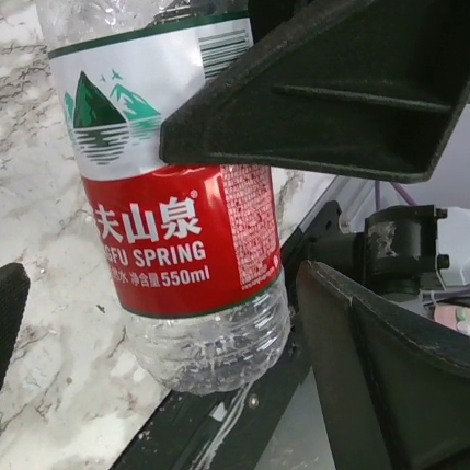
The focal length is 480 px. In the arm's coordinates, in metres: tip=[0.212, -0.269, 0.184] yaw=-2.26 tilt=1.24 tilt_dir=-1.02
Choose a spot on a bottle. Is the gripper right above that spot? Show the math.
Bottle: pixel (142, 3)
Going straight down, the gripper lands at: (151, 273)
Gap right in the image ≈ -0.028 m
Gap up in the image ≈ 0.070 m
Image right, in the arm's axes = (cos(yaw), sin(yaw)) = (cos(-2.26), sin(-2.26)) = (-0.636, -0.772)
Image up, in the arm's axes = (-sin(yaw), cos(yaw)) = (0.772, -0.636)
Move = gap right × image right + gap up × image up = -0.028 × (-0.636, -0.772) + 0.070 × (0.772, -0.636) = (0.072, -0.023) m
Goal = tip + move = (0.212, -0.269) + (0.072, -0.023) = (0.284, -0.292) m
Length of the move = √(0.072² + (-0.023)²) = 0.076 m
Lined up (within 0.02 m)? 0.076 ≥ 0.02, so no
